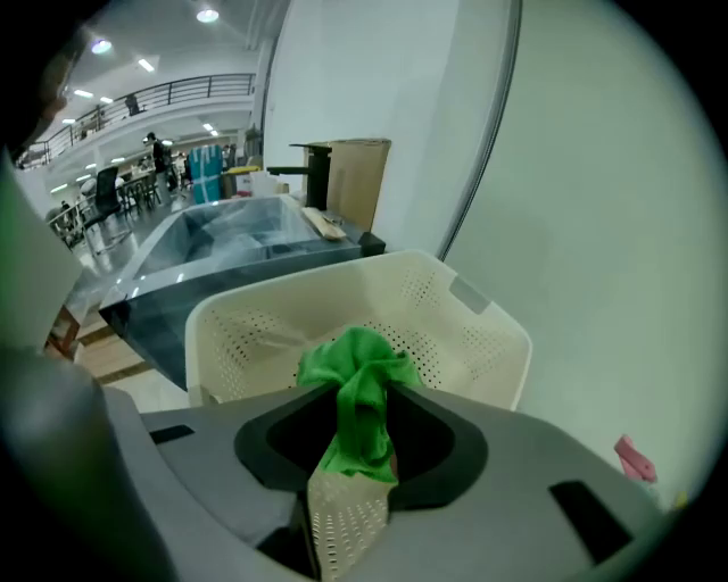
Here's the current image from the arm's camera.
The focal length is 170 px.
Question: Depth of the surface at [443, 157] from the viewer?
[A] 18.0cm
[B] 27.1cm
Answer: [B]

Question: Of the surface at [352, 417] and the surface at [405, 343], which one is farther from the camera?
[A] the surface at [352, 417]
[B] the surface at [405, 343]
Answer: [B]

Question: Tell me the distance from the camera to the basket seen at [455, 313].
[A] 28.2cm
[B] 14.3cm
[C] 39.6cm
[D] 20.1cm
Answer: [A]

